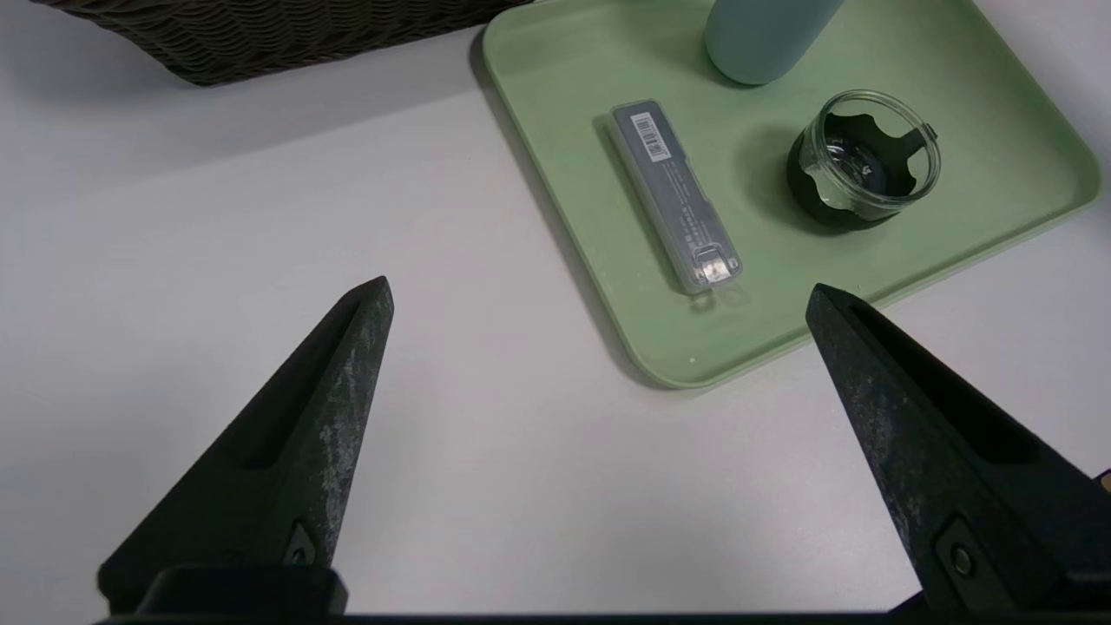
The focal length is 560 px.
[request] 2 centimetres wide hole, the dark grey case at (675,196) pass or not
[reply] nope
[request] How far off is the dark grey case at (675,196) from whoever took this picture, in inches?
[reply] 12.9 inches
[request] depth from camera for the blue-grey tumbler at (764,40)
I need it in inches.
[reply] 13.3 inches
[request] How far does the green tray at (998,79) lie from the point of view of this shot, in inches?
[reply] 16.5 inches
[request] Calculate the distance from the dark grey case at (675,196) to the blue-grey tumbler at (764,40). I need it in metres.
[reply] 0.114 metres
